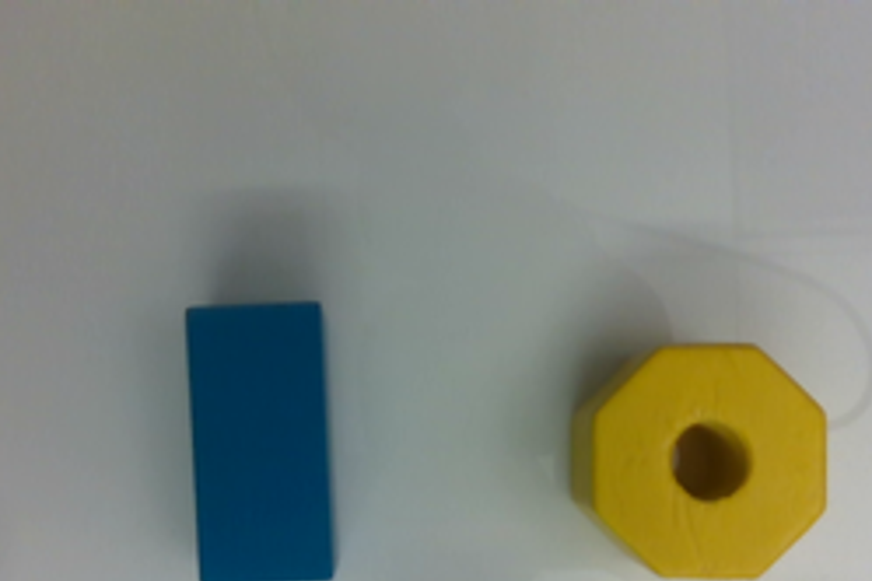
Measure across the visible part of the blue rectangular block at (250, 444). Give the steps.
Actual size ≈ 2.8 cm
Opposite edges: (193, 448), (325, 441)
Size in the image = √((325 − 193)² + (448 − 441)²) = 132 px
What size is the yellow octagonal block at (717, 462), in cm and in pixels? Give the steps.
Actual size ≈ 5.2 cm
Opposite edges: (572, 462), (824, 462)
Size in the image = 824 − 572 = 252 px
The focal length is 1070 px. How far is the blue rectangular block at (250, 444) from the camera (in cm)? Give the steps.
Distance = focal length × actual size ÷ size in the image = 1070 × 2.8 ÷ 132 = 22.7 cm
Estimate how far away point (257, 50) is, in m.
0.255
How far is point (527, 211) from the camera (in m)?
0.254
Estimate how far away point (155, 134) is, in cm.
25.5
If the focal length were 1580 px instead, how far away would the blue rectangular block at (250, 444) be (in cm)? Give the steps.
Distance = focal length × actual size ÷ size in the image = 1580 × 2.8 ÷ 132 = 33.5 cm
